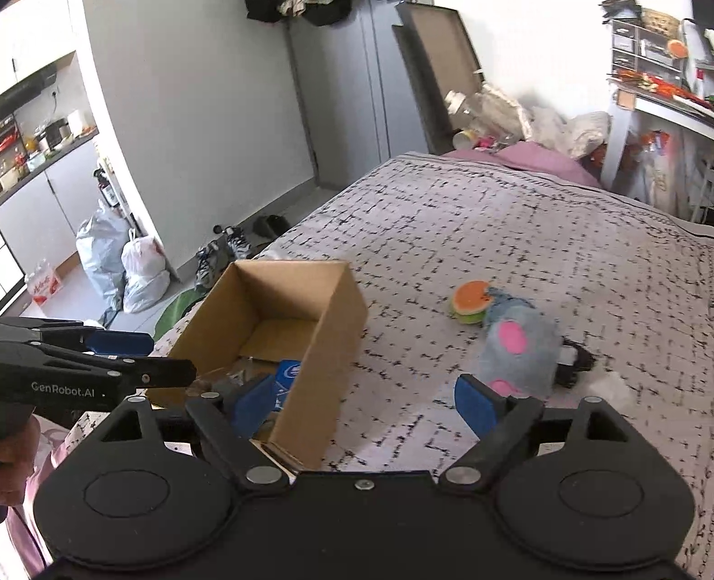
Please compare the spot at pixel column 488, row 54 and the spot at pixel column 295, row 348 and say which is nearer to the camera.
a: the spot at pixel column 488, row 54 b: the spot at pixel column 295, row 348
b

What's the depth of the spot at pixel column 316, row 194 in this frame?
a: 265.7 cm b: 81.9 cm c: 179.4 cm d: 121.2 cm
c

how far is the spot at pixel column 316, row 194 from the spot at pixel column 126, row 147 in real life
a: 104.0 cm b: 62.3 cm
a

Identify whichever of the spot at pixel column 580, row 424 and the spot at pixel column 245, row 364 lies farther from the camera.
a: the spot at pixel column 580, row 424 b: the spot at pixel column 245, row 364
b

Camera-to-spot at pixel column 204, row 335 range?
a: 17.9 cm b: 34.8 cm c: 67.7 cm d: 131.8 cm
b

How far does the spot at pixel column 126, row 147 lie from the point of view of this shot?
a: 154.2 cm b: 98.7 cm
b

